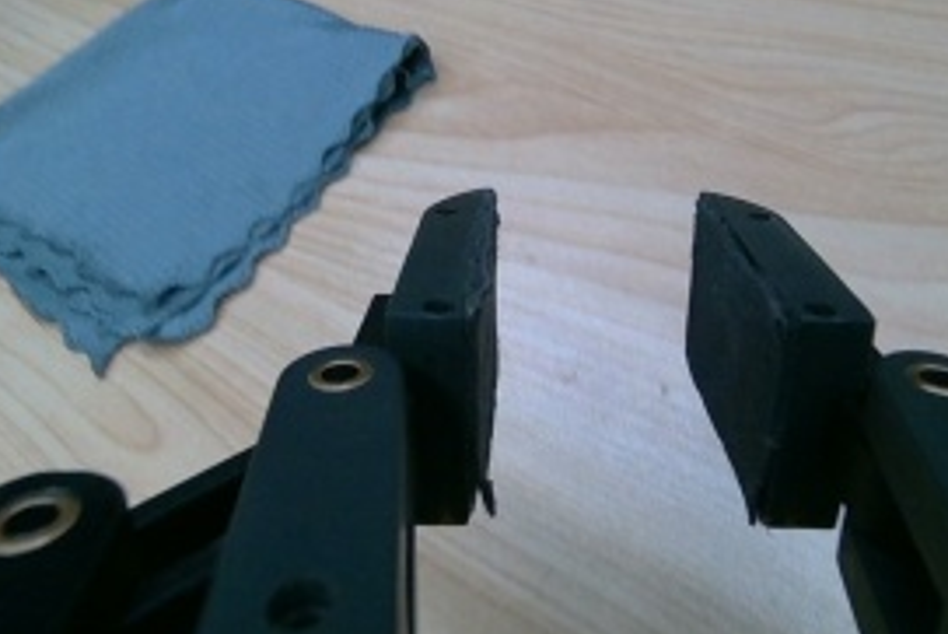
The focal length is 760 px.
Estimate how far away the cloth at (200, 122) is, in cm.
22.8
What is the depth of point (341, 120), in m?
0.220
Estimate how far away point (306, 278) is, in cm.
18.9
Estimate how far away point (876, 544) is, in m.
0.070
